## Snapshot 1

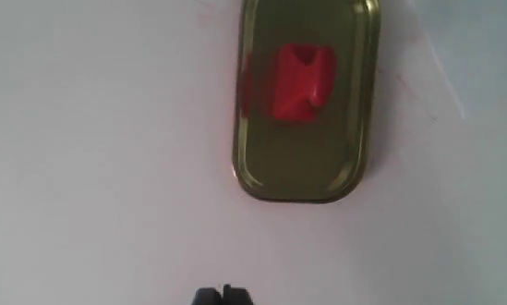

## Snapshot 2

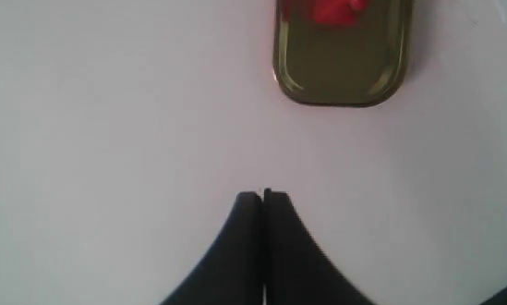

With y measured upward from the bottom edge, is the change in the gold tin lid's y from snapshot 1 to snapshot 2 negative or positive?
Positive
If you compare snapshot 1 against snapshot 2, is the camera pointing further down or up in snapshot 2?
Down
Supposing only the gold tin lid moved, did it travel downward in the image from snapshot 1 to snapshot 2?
No
